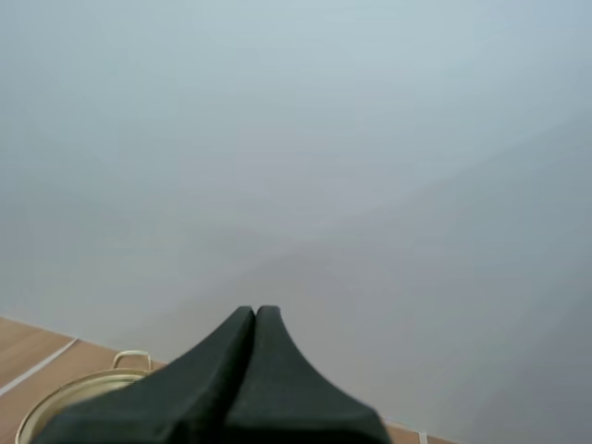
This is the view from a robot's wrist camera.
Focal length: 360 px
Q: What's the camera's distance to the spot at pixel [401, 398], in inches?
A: approximately 18.9 inches
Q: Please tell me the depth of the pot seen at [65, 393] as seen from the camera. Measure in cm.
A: approximately 37.2 centimeters
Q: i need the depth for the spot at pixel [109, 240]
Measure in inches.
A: approximately 19.8 inches
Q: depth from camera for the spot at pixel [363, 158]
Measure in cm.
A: approximately 39.5 centimeters
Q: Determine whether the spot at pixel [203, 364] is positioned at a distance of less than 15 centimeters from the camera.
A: yes
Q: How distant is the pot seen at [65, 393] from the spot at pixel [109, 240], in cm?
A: approximately 20.3 centimeters
